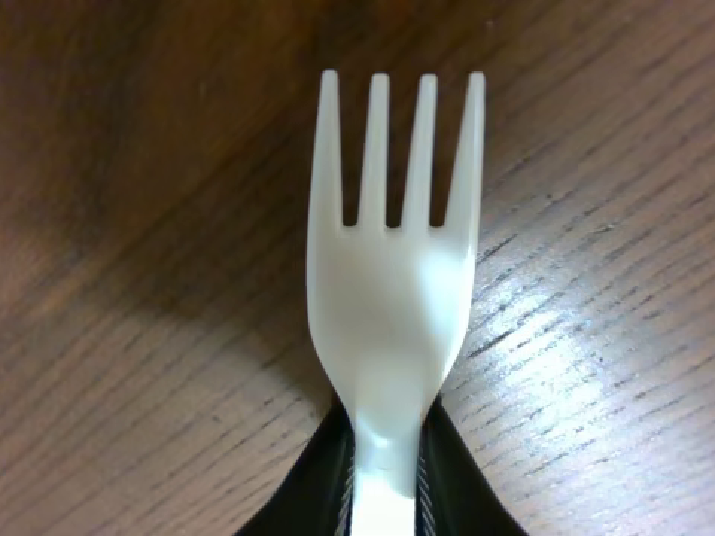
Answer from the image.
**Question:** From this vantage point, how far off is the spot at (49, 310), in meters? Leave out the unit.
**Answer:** 0.086

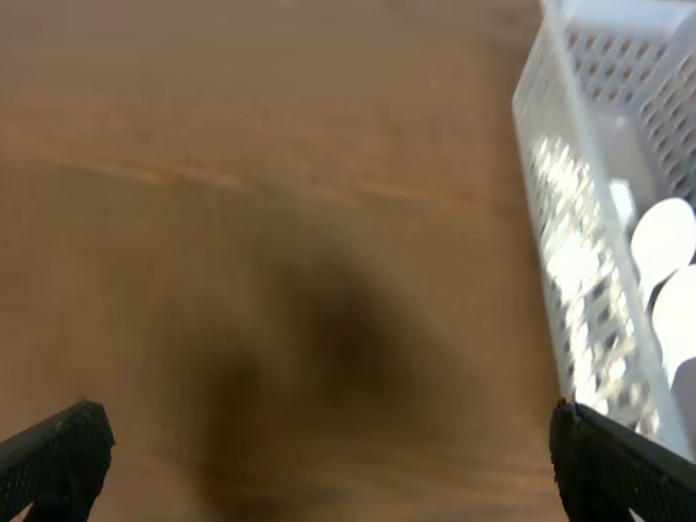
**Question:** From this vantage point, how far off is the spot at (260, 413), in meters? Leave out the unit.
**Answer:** 0.242

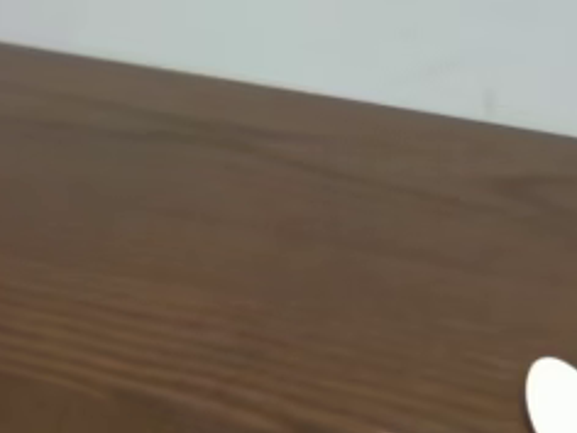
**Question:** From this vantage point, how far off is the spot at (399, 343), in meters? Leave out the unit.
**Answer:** 0.373

